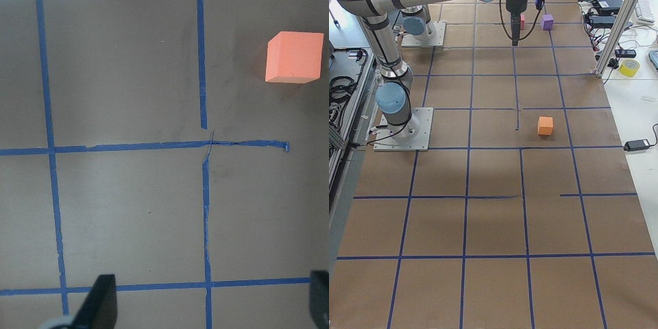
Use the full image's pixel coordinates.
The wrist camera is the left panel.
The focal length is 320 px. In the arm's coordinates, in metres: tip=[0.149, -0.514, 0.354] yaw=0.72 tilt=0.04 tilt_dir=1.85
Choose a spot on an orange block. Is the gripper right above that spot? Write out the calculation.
Orange block: at (296, 57)
Where the gripper would land: (192, 186)
Error right in the picture ≈ 0.142 m
Error up in the picture ≈ 0.183 m
Picture right, in the arm's axes = (cos(yaw), sin(yaw)) = (cos(0.72), sin(0.72)) = (0.752, 0.659)
Picture up, in the arm's axes = (-sin(yaw), cos(yaw)) = (-0.659, 0.752)
Move = error right * picture right + error up * picture up = 0.142 * (0.752, 0.659) + 0.183 * (-0.659, 0.752) = (-0.014, 0.231) m
Target = tip + move = (0.149, -0.514) + (-0.014, 0.231) = (0.135, -0.283) m
Distance to move = sqrt((-0.014)^2 + 0.231^2) = 0.231 m
Lined up (within 0.02 m)? 0.231 >= 0.02, so no
